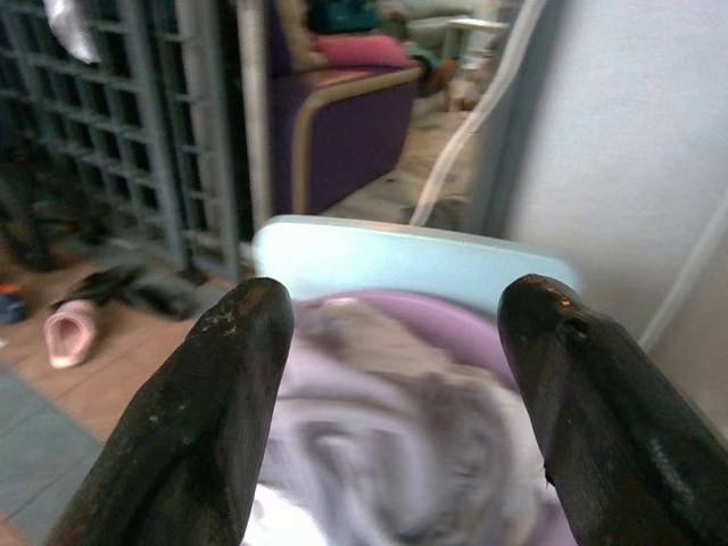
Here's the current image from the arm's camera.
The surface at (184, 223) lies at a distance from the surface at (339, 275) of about 95.6 cm.
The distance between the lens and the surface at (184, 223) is 130.8 cm.
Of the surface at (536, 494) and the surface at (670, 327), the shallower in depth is the surface at (536, 494).
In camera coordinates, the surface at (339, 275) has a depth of 49.9 cm.
